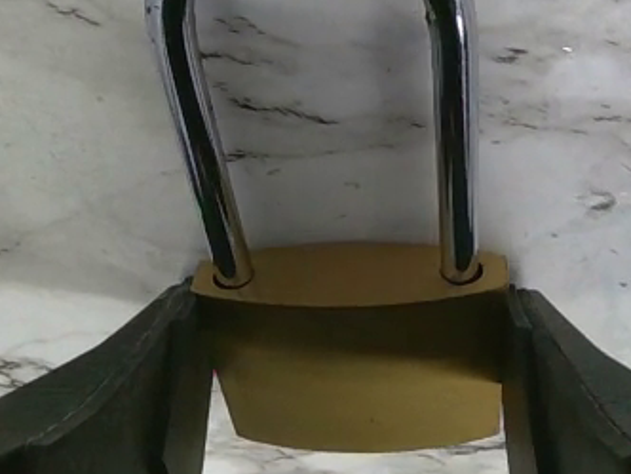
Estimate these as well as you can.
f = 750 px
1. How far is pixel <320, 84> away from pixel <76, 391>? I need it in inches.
Straight line: 2.3 inches.
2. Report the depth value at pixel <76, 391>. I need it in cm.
Maybe 9.5 centimetres.
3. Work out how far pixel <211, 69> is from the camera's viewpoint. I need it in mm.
It's about 121 millimetres away.
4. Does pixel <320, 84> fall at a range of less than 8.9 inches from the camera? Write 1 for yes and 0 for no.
1
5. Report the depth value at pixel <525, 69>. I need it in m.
0.117 metres or so.
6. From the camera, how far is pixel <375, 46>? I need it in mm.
116 millimetres, roughly.
